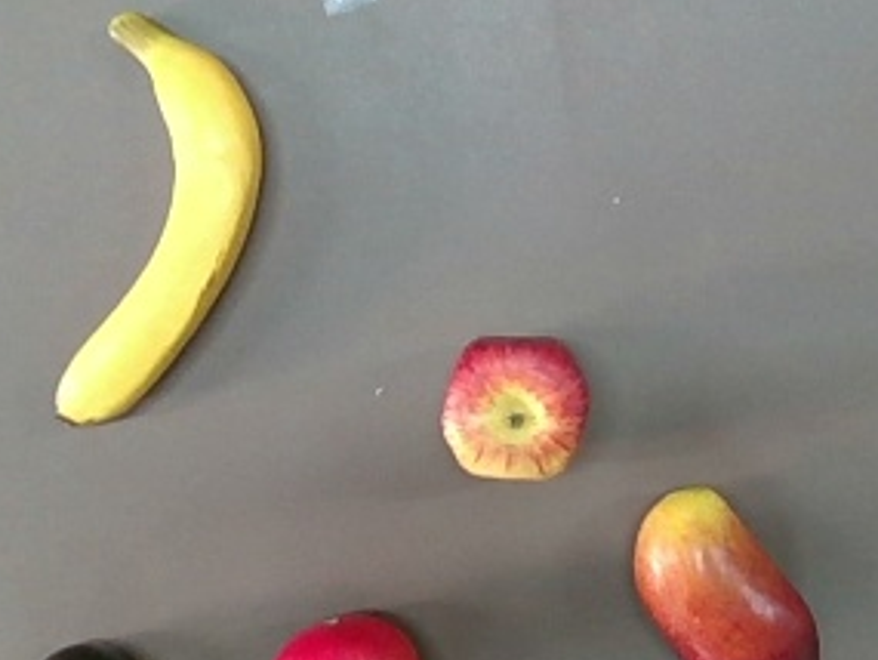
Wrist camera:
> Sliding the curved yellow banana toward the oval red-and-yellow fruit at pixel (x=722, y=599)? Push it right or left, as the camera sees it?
right
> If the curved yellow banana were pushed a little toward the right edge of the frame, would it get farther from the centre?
no
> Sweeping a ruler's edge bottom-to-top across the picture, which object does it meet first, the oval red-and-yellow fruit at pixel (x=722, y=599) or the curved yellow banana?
the oval red-and-yellow fruit
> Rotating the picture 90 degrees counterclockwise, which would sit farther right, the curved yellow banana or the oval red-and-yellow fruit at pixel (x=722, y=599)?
the oval red-and-yellow fruit
